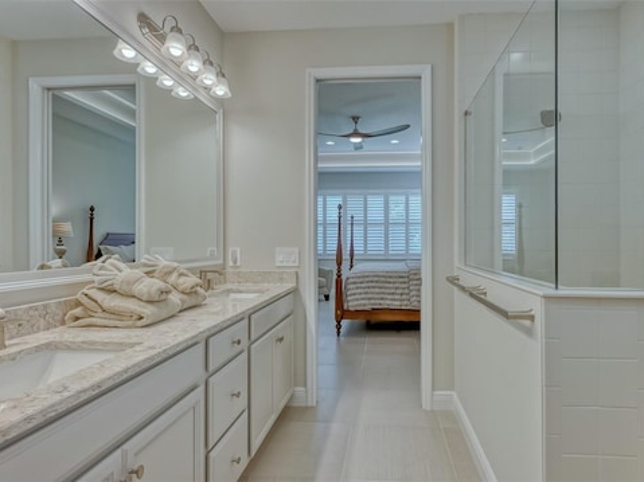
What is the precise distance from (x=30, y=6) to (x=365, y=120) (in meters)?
3.98

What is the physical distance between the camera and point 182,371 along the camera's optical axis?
1.19 m

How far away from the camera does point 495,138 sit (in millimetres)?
2006

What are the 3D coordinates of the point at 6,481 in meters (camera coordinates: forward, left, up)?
(0.66, 0.51, -0.39)

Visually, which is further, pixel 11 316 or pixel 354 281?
pixel 354 281

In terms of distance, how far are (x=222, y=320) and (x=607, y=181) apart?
1.65 metres

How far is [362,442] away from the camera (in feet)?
6.66

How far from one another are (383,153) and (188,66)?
17.0 feet

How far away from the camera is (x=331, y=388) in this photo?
9.15ft

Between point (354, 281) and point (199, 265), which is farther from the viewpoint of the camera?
point (354, 281)

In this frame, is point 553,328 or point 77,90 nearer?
point 553,328

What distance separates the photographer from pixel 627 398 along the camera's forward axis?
101 cm

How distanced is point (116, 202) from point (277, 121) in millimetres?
1219

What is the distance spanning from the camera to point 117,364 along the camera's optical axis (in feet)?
3.08

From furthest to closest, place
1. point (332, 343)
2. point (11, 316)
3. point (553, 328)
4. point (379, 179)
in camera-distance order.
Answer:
point (379, 179) > point (332, 343) > point (11, 316) > point (553, 328)

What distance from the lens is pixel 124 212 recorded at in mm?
1767

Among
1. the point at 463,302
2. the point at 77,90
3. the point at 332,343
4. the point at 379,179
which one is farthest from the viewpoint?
the point at 379,179

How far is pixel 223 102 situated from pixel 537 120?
77.8 inches

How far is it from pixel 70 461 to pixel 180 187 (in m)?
1.64

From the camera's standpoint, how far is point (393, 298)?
4.37 m

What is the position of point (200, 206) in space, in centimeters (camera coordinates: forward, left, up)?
(240, 74, 22)

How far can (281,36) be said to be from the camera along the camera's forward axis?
255cm

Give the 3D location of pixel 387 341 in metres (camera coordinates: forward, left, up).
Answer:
(4.06, -0.74, -1.11)
